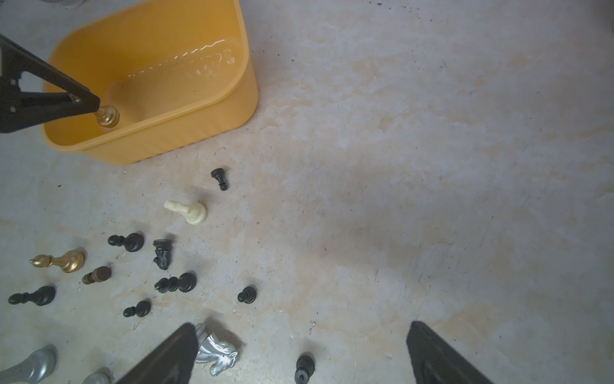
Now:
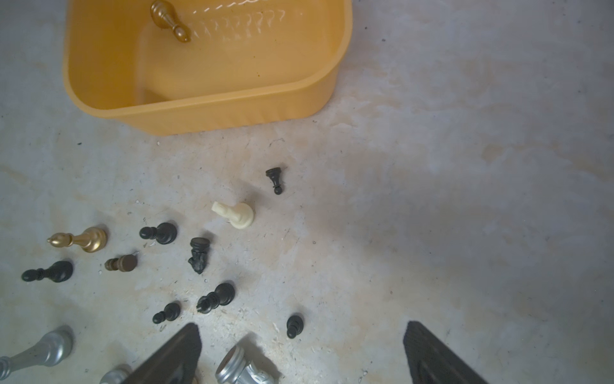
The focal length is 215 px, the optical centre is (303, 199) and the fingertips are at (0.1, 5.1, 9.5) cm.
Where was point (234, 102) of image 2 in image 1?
[172, 121]
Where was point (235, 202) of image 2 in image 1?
[189, 203]
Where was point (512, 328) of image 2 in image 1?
[427, 256]
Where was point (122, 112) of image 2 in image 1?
[85, 144]
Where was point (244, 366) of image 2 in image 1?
[205, 338]
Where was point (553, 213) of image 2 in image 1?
[440, 158]
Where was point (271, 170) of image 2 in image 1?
[215, 170]
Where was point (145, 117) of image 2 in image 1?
[105, 145]
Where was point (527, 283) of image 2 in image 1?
[431, 216]
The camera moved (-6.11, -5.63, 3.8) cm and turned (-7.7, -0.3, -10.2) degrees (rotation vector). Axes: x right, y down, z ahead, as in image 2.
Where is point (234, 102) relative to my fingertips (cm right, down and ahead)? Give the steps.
Match in image 1: (172, 121)
Lens distortion: small
With the camera's turn undone = (172, 121) rotated by (7.7, 0.3, 10.2) degrees = (184, 63)
Shift in x = 184 - 234 = -50 px
Pixels from centre = 184 - 303 = -119 px
Depth = (focal length * move right - pixels from centre * move ahead) / shift = (215 * (-6.11) - (-119) * 3.8) / (-50) = (-1313.65 - (-452.2)) / (-50) = -861.45 / (-50) = 17.2 cm
Right of the camera: about -5.5 cm
Down from the camera: about -7.2 cm
From the fingertips = (right, down, depth) - fingertips = (-5.5, -7.2, 17.2) - (0.1, 5.1, 9.5) = (-5.6, -12.3, 7.7) cm
Between the fingers? no
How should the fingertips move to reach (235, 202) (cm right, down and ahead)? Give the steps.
Match in image 1: (189, 203)
Lens distortion: small
With the camera's turn undone = (189, 203) rotated by (7.7, 0.3, 10.2) degrees = (193, 154)
Shift in y = 154 - 202 = -48 px
Pixels from centre = 154 - 199 = -45 px
Depth = (focal length * move down - pixels from centre * move ahead) / shift = (215 * (-5.63) - (-45) * 3.8) / (-48) = (-1210.45 - (-171)) / (-48) = -1039.45 / (-48) = 21.7 cm
Right of the camera = (x - centre x) * depth / focal length = (235 - 303) * 21.7 / 215 = -6.9 cm
Down from the camera = (y - centre y) * depth / focal length = (202 - 199) * 21.7 / 215 = 0.3 cm
From the fingertips = (right, down, depth) - fingertips = (-6.9, 0.3, 21.7) - (0.1, 5.1, 9.5) = (-7.0, -4.8, 12.2) cm
Between the fingers? no
